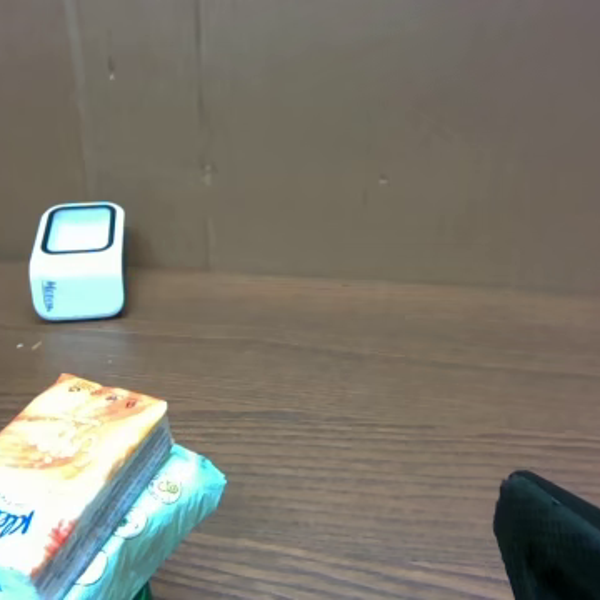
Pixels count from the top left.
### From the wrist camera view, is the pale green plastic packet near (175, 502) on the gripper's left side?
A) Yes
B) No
A

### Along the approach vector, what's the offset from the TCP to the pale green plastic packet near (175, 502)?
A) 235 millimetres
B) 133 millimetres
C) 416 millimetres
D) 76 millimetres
D

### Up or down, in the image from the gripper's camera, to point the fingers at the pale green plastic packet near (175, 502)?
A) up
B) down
B

